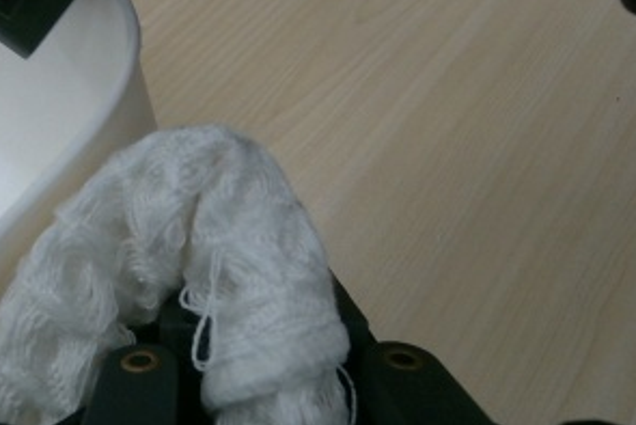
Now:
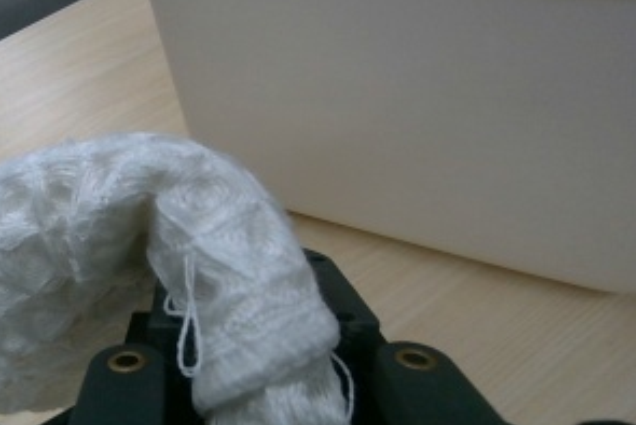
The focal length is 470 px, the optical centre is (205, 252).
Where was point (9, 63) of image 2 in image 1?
out of view
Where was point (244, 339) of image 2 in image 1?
moved
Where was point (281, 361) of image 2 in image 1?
moved
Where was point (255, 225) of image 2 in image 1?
moved
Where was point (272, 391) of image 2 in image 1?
moved
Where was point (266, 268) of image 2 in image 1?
moved
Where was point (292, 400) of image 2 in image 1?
moved
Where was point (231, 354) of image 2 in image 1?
moved
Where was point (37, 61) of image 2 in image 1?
out of view
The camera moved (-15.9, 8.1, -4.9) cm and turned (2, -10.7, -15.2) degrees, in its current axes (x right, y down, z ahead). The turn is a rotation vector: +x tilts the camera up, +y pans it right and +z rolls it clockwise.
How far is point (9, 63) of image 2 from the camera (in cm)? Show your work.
In image 1: out of view, so can't triangulate
Depth ≈ 40.2 cm
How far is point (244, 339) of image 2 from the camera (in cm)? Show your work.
In image 1: it moved, so can't triangulate
Depth ≈ 6.9 cm
